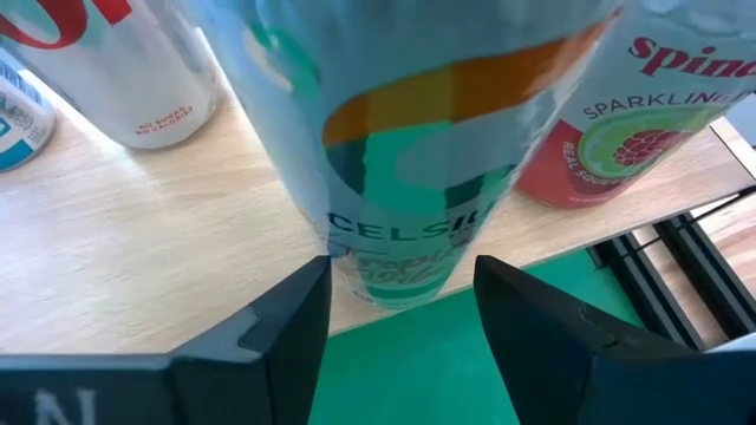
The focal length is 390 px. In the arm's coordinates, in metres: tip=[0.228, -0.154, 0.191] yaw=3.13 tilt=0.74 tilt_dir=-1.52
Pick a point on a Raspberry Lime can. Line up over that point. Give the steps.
Raspberry Lime can: at (670, 72)
Going straight down, the gripper lands at: (414, 277)
Gap right in the picture ≈ 0.065 m
Gap up in the picture ≈ 0.045 m
Picture right, in the arm's axes = (cos(yaw), sin(yaw)) = (cos(3.13), sin(3.13)) = (-1.000, 0.012)
Picture up, in the arm's axes = (-sin(yaw), cos(yaw)) = (-0.012, -1.000)
Move = gap right × picture right + gap up × picture up = 0.065 × (-1.000, 0.012) + 0.045 × (-0.012, -1.000) = (-0.066, -0.044) m
New position = tip + move = (0.228, -0.154) + (-0.066, -0.044) = (0.162, -0.198) m
Length of the move = √((-0.066)² + (-0.044)²) = 0.079 m
Lined up to begin with (within 0.02 m)? 0.079 ≥ 0.02, so no
